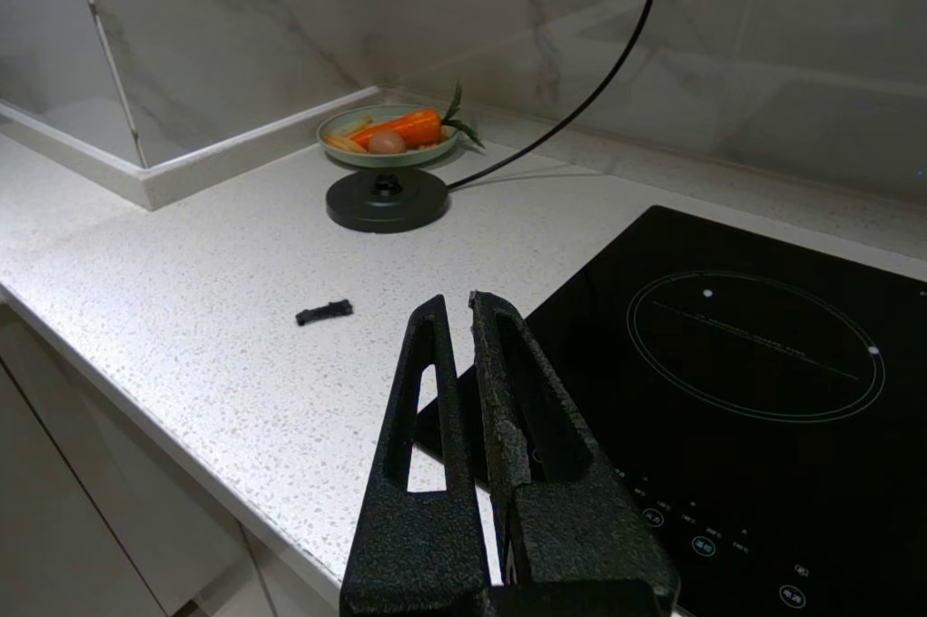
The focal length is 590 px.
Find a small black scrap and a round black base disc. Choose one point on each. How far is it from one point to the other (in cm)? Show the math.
Small black scrap: pixel (337, 309), depth ≈ 52.1 cm
Round black base disc: pixel (386, 200), depth ≈ 65.6 cm
Difference in the image plane ≈ 13.1 cm
Depth difference = 65.6 - 52.1 = 13.5 cm
Straight-line distance = sqrt(difference in the image plane^2 + depth difference^2) = sqrt(13.1^2 + 13.5^2) = 18.8 cm
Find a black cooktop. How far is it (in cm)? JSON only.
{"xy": [773, 368], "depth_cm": 44.3}
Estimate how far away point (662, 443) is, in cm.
39.2
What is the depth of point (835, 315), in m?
0.490
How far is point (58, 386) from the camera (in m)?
0.716
